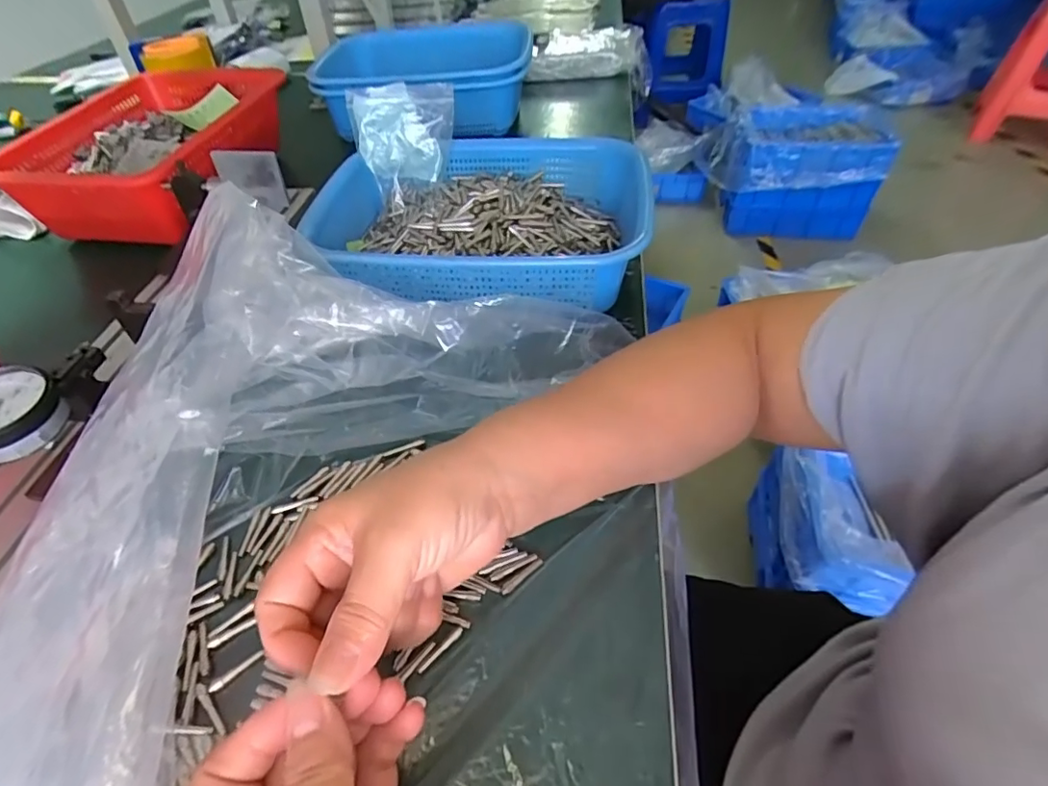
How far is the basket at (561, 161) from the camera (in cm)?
47.9
